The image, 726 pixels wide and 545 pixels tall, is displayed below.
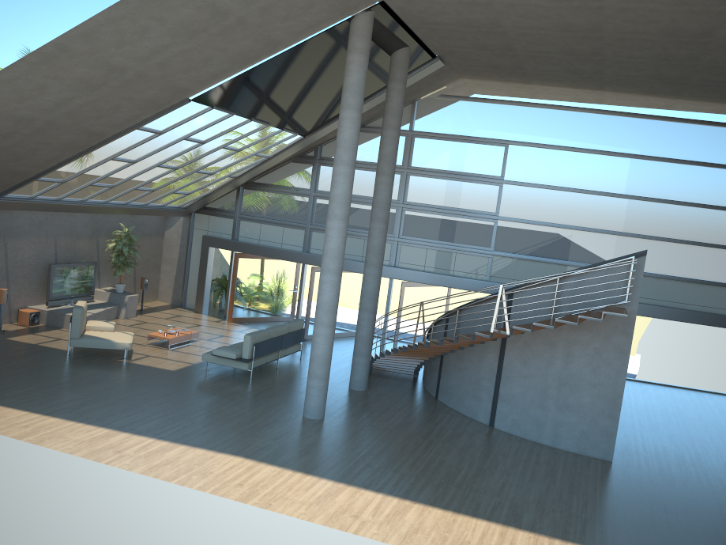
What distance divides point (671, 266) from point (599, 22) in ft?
25.3

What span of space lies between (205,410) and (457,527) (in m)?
5.09

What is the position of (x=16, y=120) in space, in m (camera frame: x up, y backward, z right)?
(2.39, -11.14, -5.44)

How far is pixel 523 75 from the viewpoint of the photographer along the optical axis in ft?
52.0

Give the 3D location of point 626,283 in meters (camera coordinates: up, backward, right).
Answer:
(-0.18, -11.62, 4.40)

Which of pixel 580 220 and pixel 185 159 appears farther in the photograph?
pixel 580 220

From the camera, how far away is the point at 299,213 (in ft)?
62.8

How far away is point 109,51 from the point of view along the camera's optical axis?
32.8 ft

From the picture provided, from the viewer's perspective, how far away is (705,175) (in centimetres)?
1636

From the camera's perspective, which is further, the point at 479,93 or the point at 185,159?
the point at 479,93

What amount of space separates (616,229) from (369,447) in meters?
9.08

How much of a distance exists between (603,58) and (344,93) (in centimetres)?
528

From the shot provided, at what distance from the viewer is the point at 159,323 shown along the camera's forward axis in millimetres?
18425

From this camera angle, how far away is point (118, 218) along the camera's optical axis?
19.4 m

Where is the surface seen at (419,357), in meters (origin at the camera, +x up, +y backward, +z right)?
(-1.75, -14.47, 1.18)

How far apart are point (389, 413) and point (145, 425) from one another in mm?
4432

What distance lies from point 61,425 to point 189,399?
7.90 ft

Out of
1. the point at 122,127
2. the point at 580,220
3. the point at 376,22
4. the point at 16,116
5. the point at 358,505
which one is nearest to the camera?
the point at 358,505

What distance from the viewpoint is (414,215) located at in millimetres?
17893

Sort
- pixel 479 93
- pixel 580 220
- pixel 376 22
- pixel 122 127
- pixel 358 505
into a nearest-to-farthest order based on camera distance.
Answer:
pixel 358 505
pixel 376 22
pixel 122 127
pixel 580 220
pixel 479 93

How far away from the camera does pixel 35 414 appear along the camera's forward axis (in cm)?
1079

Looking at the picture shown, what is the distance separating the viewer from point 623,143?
54.5ft

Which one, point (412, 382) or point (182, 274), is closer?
point (412, 382)
